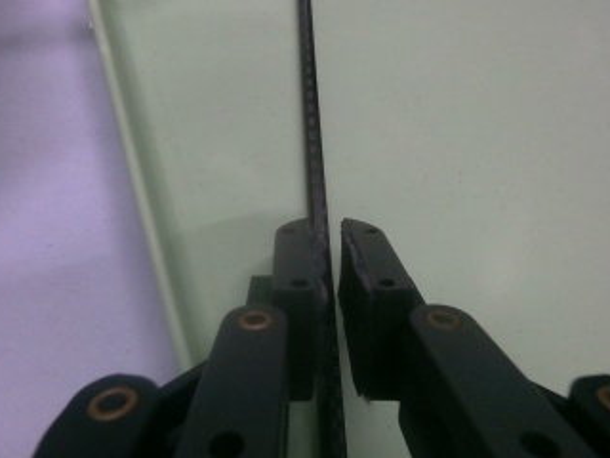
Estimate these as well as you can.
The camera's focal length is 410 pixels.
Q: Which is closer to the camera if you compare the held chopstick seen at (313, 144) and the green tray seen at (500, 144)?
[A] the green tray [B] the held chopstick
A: B
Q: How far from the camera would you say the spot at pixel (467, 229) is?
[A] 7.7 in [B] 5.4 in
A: B
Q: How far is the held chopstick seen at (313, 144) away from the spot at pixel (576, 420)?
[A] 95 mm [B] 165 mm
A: A
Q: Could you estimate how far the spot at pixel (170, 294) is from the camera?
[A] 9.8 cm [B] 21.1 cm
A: A
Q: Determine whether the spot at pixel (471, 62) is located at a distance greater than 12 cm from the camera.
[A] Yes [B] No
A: A
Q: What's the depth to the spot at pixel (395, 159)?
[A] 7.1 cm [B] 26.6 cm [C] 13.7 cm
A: C
